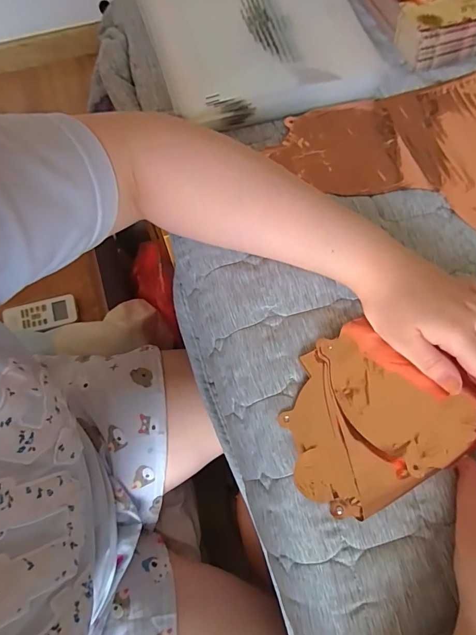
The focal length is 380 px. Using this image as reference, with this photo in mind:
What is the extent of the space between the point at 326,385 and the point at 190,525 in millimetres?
403

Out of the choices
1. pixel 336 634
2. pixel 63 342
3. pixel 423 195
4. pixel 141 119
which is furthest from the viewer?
pixel 63 342

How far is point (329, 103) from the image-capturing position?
434mm

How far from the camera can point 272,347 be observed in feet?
1.09

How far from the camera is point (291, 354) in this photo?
1.078ft

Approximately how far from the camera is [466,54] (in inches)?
18.45

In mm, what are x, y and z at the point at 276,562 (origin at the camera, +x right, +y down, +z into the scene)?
(34, 211, 306)

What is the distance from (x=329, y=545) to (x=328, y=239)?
0.24 m

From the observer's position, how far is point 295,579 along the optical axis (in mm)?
283

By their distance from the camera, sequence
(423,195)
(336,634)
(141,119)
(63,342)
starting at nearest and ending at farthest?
(336,634), (141,119), (423,195), (63,342)

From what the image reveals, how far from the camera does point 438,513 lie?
27.6 cm

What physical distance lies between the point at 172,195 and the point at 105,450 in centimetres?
32.7

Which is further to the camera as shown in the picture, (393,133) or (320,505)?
(393,133)

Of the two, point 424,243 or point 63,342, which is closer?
point 424,243

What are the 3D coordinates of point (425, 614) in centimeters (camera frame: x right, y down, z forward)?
(13.5, 21.3, 24.7)

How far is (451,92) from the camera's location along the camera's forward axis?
44.2 cm

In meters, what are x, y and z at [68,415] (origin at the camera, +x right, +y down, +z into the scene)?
(-0.161, 0.094, 0.361)

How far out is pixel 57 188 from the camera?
0.949 feet

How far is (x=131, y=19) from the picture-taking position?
1.558ft

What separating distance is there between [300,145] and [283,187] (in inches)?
4.18

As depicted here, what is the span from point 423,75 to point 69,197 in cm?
42.0

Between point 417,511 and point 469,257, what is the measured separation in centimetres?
23.9

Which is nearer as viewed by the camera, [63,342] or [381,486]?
[381,486]
